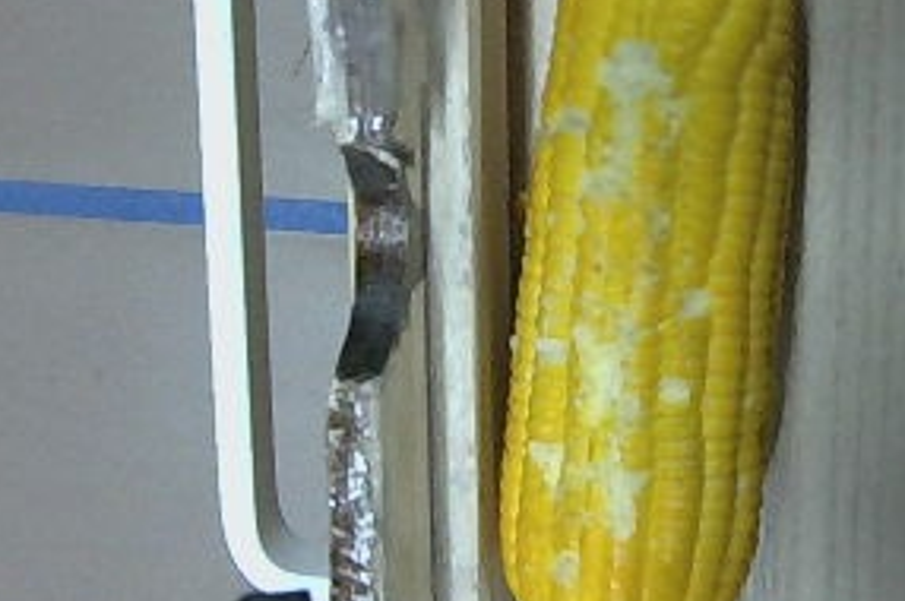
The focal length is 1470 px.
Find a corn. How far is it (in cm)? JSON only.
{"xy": [666, 147], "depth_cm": 26.9}
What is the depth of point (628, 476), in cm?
27.8
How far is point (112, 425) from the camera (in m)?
0.454
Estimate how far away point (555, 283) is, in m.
0.278
